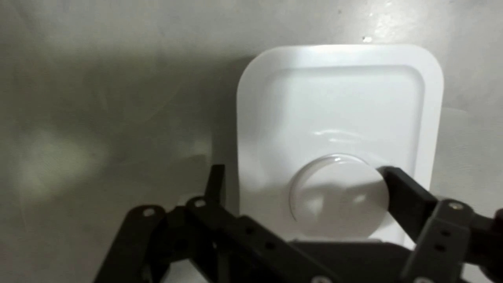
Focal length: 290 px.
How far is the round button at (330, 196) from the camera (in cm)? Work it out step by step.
Actual size ≈ 5.0 cm
Endpoints: (290, 196), (388, 196)
Apparent size = 388 − 290 = 98 px
Distance from the camera = focal length × actual size ÷ apparent size = 290 × 5.0 ÷ 98 = 14.8 cm
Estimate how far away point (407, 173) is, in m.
0.153
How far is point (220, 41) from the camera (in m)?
0.170
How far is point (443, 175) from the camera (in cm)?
19.3
